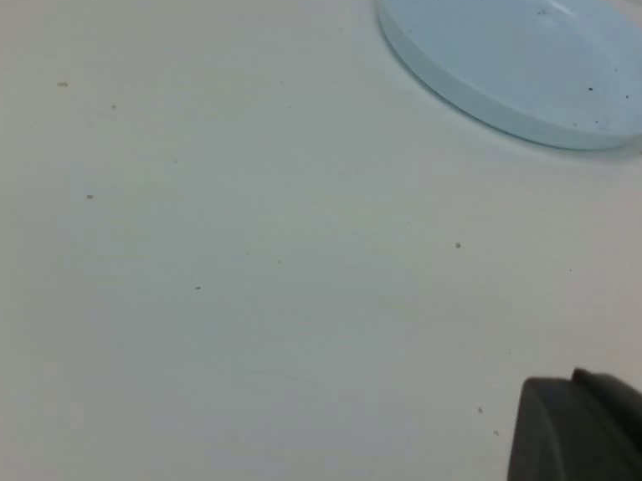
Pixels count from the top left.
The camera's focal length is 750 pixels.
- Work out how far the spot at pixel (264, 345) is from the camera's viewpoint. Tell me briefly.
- Somewhere near 25.6 centimetres.
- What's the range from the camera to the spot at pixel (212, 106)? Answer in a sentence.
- I'd say 33.4 centimetres.
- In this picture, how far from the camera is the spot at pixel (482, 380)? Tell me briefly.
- Depth: 27.9 centimetres.
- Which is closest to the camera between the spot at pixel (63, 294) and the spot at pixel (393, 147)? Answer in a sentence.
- The closer one is the spot at pixel (63, 294).
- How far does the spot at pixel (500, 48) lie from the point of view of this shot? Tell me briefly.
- 45.1 centimetres or so.
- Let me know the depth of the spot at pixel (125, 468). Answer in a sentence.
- I'd say 21.2 centimetres.
